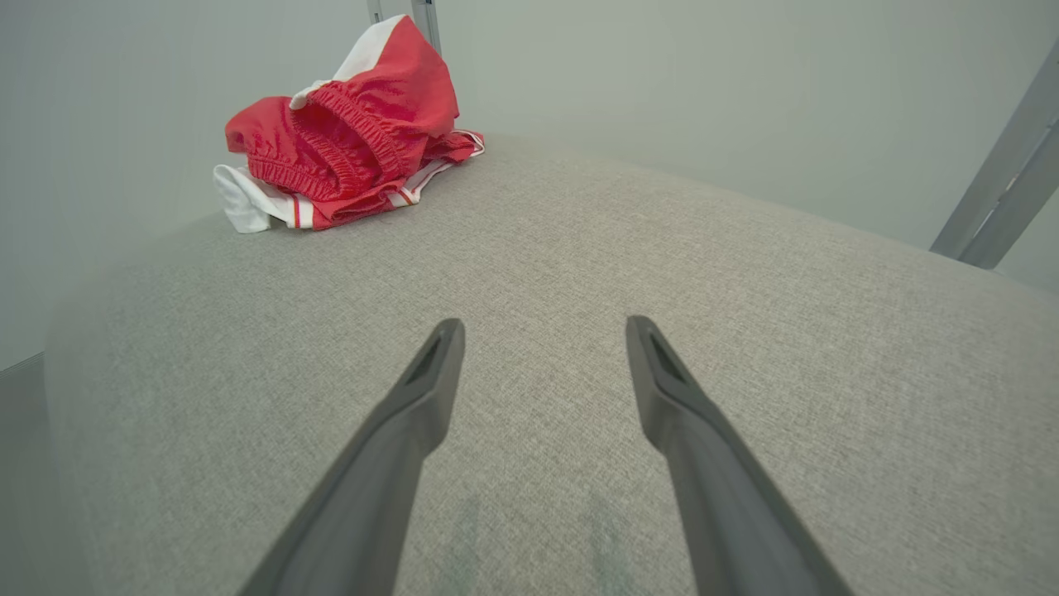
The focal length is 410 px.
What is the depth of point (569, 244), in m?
0.285
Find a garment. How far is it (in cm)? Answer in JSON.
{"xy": [347, 143], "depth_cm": 33.6}
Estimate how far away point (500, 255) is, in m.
0.280
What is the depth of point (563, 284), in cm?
25.1
